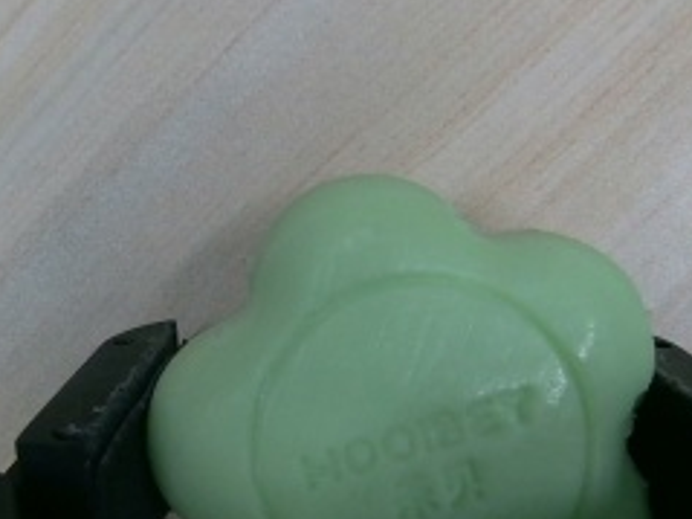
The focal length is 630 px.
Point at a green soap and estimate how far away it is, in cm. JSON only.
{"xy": [389, 421], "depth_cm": 6.7}
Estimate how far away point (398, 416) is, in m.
0.07
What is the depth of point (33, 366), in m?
0.11
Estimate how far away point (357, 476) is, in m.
0.07
